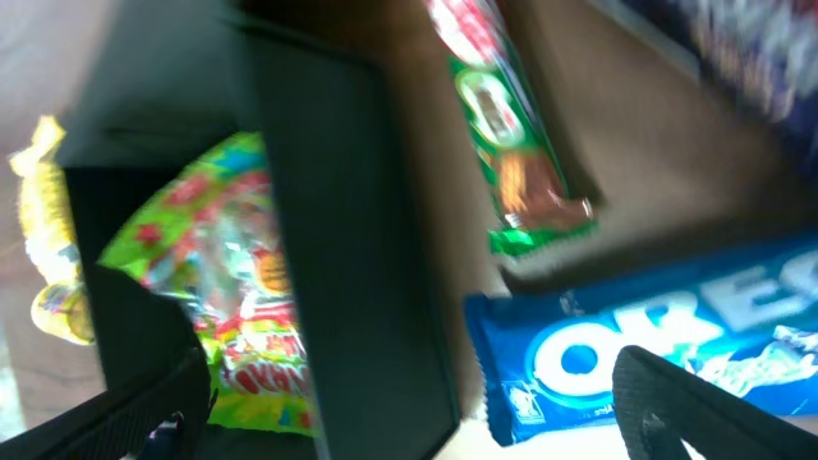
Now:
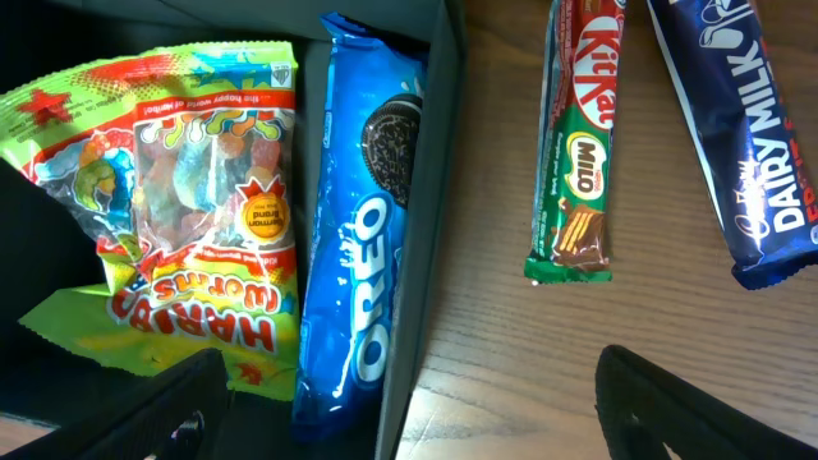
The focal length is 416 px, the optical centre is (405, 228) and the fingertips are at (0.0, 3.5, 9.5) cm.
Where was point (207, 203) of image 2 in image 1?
[243, 272]
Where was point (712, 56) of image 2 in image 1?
out of view
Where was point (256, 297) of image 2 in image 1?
[290, 347]
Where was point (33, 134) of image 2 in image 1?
[145, 254]
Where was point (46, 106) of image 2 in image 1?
[148, 233]
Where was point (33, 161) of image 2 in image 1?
[145, 272]
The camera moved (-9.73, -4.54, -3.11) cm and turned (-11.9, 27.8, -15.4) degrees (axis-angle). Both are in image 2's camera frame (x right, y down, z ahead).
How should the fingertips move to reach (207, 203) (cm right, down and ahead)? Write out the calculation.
Same point in image 1: (243, 272)
Lens distortion: small
With the camera's turn undone = (243, 272) rotated by (11.9, -27.8, 15.4) degrees = (-73, 84)
Parallax in x = -73 − 207 = -280 px
Pixels from centre = -73 − 405 = -478 px
Depth = (focal length × move right − pixels from centre × move ahead) ÷ parallax = (416 × (-9.73) − (-478) × (-3.11)) ÷ (-280) = (-4047.68 − 1486.58) ÷ (-280) = -5534.26 ÷ (-280) = 19.8 cm
Right of the camera = (x − centre x) × depth ÷ focal length = (207 − 405) × 19.8 ÷ 416 = -9.4 cm
Down from the camera = (y − centre y) × depth ÷ focal length = (203 − 228) × 19.8 ÷ 416 = -1.2 cm
From the fingertips = (right, down, depth) − fingertips = (-9.4, -1.2, 19.8) − (0.0, 3.5, 9.5) = (-9.4, -4.7, 10.3) cm
Would the fingertips close on that exact spot? no
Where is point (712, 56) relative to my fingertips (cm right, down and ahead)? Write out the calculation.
Same point in image 1: out of view, so can't triangulate
Depth by eye ≈ 15.4 cm
Right of the camera = (x − centre x) × depth ÷ focal length = (712 − 405) × 15.4 ÷ 416 = 11.4 cm
Down from the camera = (y − centre y) × depth ÷ focal length = (56 − 228) × 15.4 ÷ 416 = -6.4 cm
From the fingertips = (right, down, depth) − fingertips = (11.4, -6.4, 15.4) − (0.0, 3.5, 9.5) = (11.4, -9.9, 5.9) cm
Would the fingertips close on that exact spot? no
